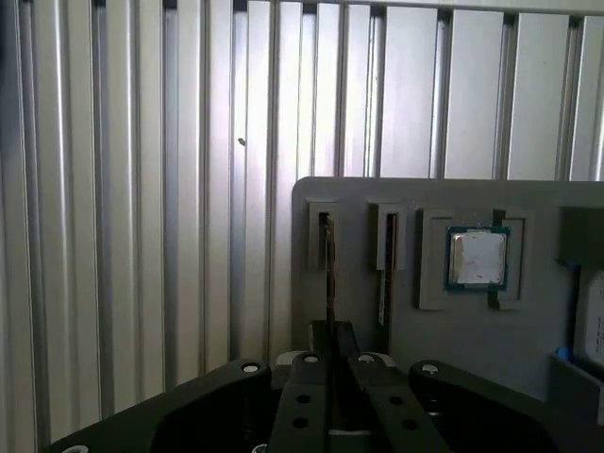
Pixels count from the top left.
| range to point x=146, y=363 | 22.8cm |
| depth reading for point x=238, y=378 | 10.4cm |
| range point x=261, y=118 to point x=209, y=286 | 10.5cm |
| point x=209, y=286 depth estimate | 22.5cm |
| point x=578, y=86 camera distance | 22.0cm |
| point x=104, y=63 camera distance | 21.1cm |
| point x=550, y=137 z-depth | 22.2cm |
